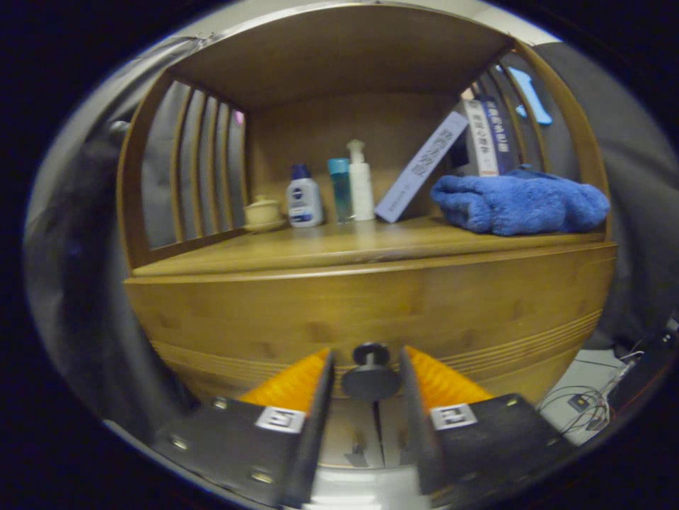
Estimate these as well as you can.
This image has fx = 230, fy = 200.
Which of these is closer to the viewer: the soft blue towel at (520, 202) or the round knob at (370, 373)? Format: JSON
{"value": "round knob"}
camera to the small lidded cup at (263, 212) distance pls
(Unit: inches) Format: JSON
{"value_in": 16.9}
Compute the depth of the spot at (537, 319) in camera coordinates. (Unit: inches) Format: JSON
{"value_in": 5.4}
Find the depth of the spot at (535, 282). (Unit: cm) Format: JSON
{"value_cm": 13.3}
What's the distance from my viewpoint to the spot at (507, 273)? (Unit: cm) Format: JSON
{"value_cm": 13.5}
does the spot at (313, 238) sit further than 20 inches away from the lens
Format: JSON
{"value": false}
